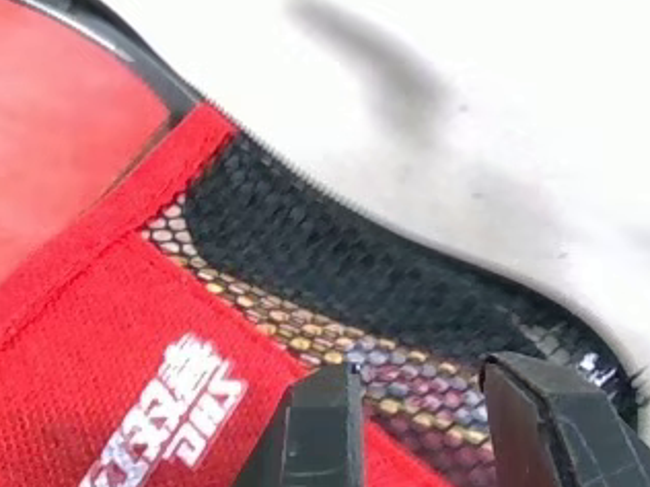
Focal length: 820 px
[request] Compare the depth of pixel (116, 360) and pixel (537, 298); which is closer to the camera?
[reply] Pixel (116, 360) sits closer.
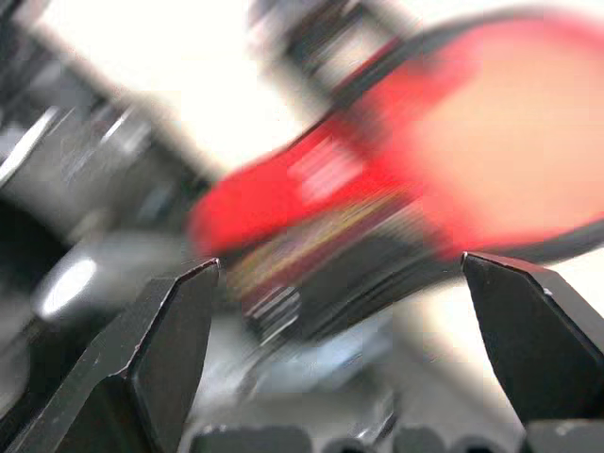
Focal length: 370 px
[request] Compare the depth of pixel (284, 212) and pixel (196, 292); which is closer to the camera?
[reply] Pixel (196, 292) sits closer.
